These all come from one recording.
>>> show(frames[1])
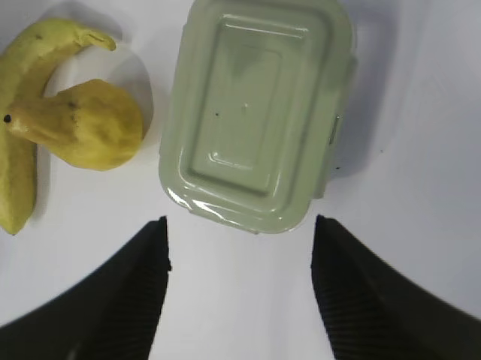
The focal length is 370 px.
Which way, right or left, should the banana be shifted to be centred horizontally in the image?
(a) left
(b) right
(b) right
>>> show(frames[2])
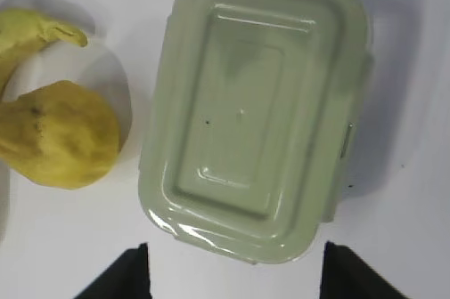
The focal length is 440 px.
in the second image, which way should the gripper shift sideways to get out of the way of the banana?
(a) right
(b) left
(a) right
